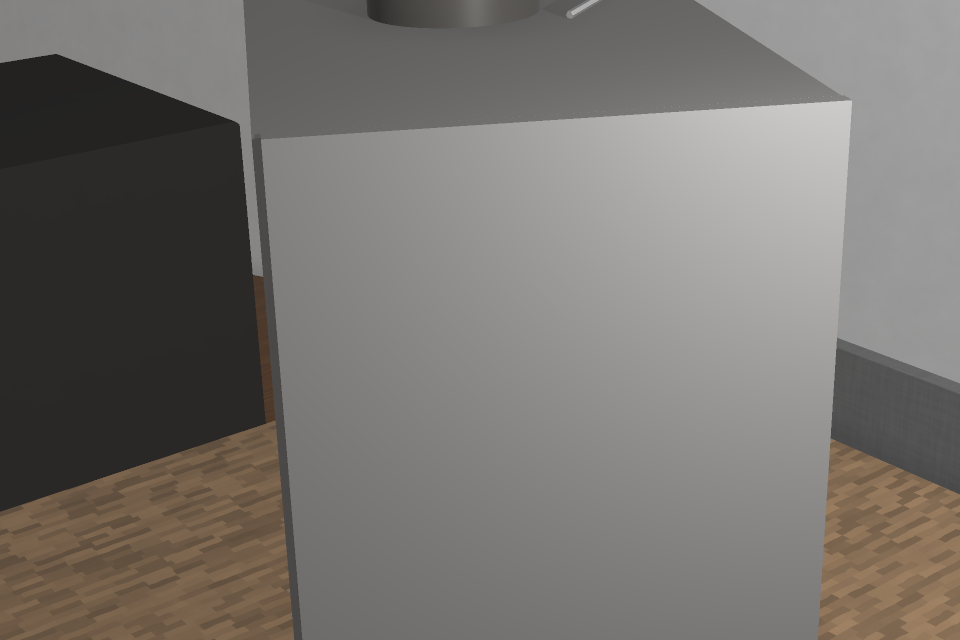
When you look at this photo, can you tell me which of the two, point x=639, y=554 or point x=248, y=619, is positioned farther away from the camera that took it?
Point x=248, y=619.
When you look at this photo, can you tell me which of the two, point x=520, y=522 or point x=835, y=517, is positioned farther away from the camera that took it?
Point x=835, y=517.
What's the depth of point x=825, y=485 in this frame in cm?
Roughly 67.9 cm.
